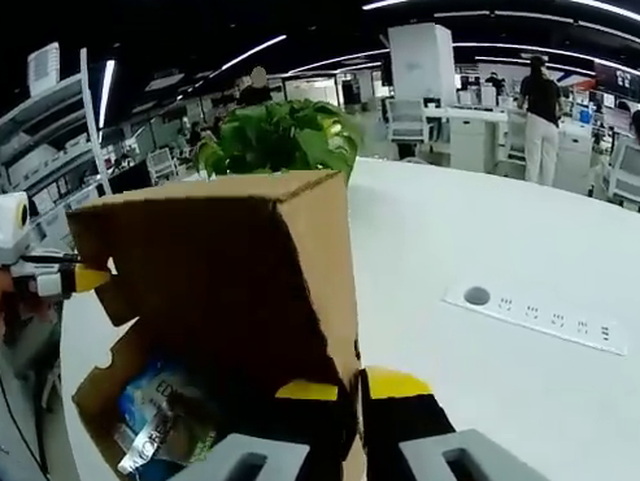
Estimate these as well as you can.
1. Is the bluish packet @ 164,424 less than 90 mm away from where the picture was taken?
Nope
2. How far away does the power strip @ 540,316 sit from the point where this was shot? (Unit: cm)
The power strip @ 540,316 sits about 26.8 cm away.
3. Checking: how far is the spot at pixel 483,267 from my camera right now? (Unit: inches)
That's 15.1 in.
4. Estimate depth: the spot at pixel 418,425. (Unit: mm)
Depth: 61 mm.
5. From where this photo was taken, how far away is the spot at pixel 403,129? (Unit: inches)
Looks like 114.0 in.
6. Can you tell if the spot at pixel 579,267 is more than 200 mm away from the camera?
Yep
